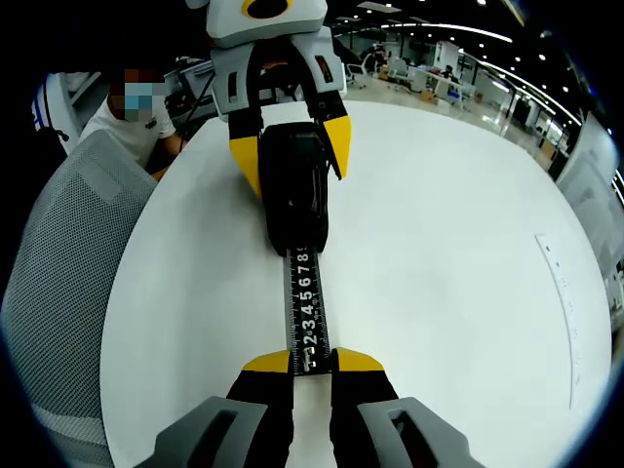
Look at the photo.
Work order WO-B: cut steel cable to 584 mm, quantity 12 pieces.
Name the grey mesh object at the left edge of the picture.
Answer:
A chair back
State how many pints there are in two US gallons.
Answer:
16 pints
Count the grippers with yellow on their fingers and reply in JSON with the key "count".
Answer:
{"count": 2}
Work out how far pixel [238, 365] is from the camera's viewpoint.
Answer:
0.118 m
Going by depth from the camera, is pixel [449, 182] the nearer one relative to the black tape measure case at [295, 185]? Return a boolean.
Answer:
false
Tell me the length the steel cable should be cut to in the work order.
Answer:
The steel cable should be cut to 584 mm.
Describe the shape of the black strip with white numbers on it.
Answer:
It is a long, narrow, straight strip.
